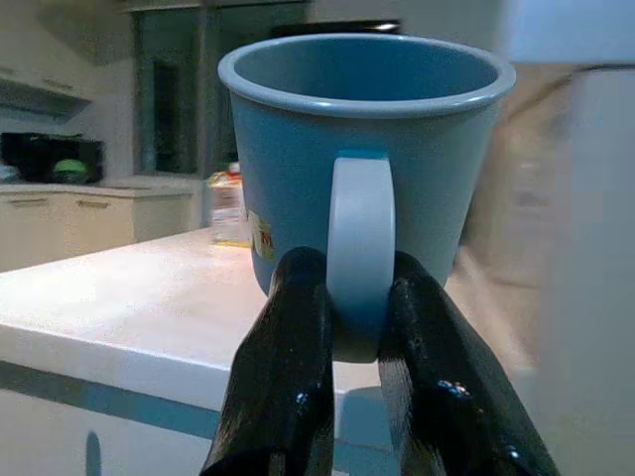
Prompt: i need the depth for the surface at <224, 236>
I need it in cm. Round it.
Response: It's 73 cm away.

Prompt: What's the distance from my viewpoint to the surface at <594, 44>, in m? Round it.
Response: I'd say 0.19 m.

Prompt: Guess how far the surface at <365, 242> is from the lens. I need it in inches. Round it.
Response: 3 in from the camera.

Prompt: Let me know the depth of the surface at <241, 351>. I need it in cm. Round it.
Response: Somewhere near 7 cm.

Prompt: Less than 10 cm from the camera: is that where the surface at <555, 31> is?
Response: No.

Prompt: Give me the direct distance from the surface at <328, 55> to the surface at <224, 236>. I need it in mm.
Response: Looks like 617 mm.

